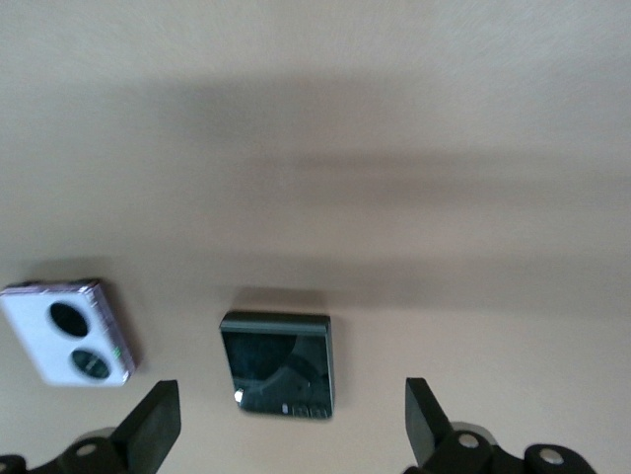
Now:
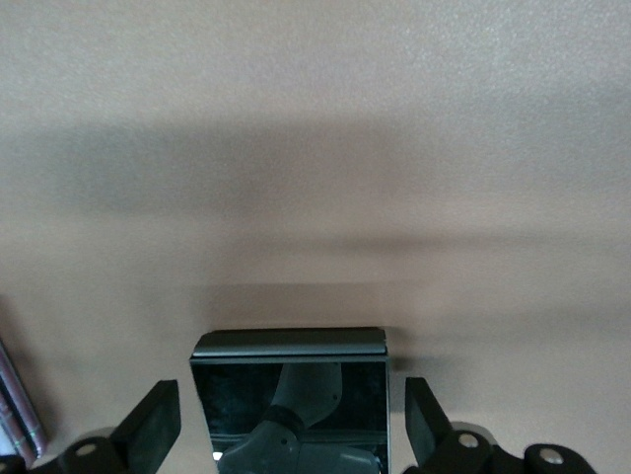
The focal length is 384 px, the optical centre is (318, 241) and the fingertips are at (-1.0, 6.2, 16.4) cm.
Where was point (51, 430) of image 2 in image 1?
[138, 359]
